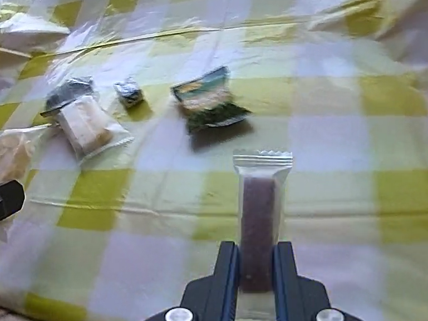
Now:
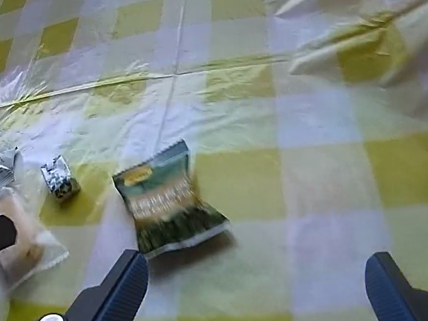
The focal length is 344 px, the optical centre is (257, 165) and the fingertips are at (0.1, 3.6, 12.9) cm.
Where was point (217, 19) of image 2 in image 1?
out of view
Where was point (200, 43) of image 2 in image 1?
[242, 7]
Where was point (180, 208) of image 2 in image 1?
[219, 103]
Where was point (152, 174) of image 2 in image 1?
[201, 86]
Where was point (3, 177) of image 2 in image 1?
[83, 90]
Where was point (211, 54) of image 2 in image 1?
[250, 15]
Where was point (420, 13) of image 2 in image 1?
out of view
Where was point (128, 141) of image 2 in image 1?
[183, 70]
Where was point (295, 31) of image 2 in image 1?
[316, 0]
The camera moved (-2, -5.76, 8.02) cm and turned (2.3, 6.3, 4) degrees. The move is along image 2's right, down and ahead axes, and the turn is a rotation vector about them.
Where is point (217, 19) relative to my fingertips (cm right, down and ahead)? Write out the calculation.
Match in image 1: out of view, so can't triangulate
Estimated depth ≈ 32.2 cm
Right of the camera ≈ -4.0 cm
Down from the camera ≈ -14.7 cm
From the fingertips = (right, down, depth) - fingertips = (-4.0, -14.7, 32.2) - (0.1, 3.6, 12.9) = (-4.1, -18.3, 19.3) cm
Between the fingers? no
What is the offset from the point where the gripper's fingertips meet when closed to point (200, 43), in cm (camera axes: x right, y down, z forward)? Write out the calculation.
Match in image 1: (242, 7)
Lens distortion: too large to triangulate
Estimated depth ≈ 30.9 cm
Right of the camera ≈ -5.4 cm
Down from the camera ≈ -11.6 cm
From the fingertips = (right, down, depth) - fingertips = (-5.4, -11.6, 30.9) - (0.1, 3.6, 12.9) = (-5.5, -15.2, 18.0) cm
Between the fingers? no
